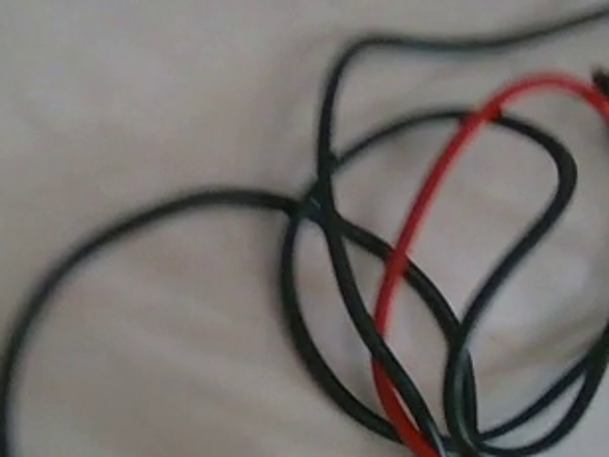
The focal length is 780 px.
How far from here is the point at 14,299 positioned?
0.402 feet

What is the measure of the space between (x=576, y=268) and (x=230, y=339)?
81mm

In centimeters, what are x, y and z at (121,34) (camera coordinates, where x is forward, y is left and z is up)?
(13.9, 3.2, 3.4)

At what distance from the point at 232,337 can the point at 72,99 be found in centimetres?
4.9

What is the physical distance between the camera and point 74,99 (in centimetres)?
13.3

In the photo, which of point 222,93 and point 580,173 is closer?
point 222,93

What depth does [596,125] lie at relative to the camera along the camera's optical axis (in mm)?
182

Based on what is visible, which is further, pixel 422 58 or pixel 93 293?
pixel 422 58

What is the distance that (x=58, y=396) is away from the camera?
12.2cm

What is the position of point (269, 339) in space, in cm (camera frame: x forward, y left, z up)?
(13.9, 0.6, -2.0)

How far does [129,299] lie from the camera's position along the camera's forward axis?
0.130m

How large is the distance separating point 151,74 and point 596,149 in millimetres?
101

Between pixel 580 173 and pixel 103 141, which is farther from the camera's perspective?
pixel 580 173

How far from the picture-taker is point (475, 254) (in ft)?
0.531

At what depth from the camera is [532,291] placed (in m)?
0.166

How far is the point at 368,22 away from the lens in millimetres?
161

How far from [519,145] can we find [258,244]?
0.065 metres

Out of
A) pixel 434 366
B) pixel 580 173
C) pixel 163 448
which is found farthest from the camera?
pixel 580 173

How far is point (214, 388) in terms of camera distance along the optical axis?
0.133 meters

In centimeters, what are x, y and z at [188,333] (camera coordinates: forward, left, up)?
(13.3, 2.0, -1.8)

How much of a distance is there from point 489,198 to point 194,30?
6.9cm

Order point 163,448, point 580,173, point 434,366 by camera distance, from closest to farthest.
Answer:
point 163,448, point 434,366, point 580,173
